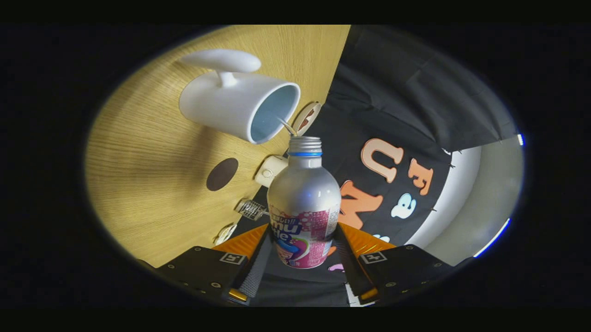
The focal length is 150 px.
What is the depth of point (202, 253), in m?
0.063
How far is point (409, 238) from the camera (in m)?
0.693
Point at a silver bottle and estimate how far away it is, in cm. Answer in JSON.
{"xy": [304, 193], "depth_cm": 10.6}
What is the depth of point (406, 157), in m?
0.690
